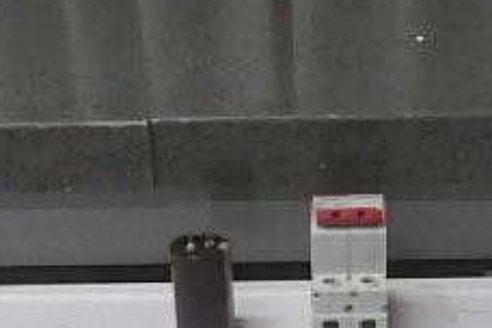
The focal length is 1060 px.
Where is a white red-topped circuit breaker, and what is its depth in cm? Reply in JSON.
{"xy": [350, 305], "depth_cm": 49.1}
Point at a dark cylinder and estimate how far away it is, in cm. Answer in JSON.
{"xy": [201, 257], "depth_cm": 51.1}
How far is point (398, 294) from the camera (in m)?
0.573
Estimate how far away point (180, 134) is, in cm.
56.0
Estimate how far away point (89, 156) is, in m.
0.564
